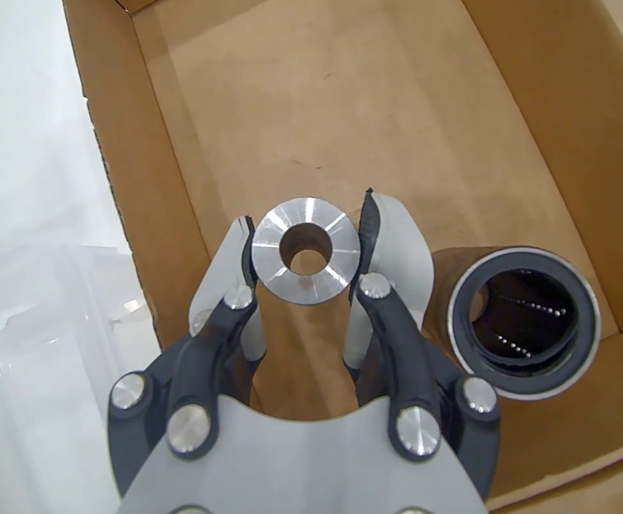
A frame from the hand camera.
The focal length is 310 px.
[INFO] nearest to cam (the spot at pixel <584, 415>|the spot at pixel <414, 111>): The spot at pixel <584, 415>.
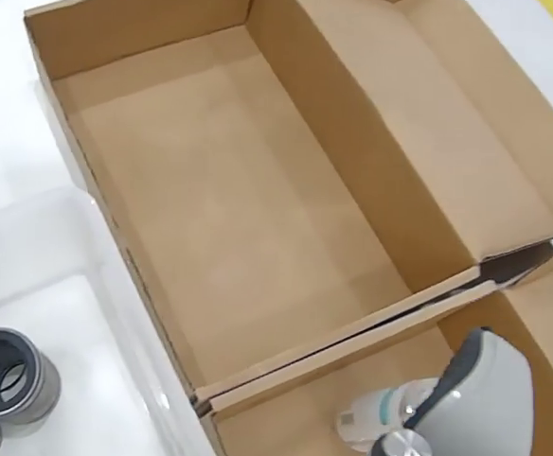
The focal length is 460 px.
[INFO] nearest to cam (the spot at pixel <528, 165>|the black bearing at <5, 372>): The black bearing at <5, 372>.
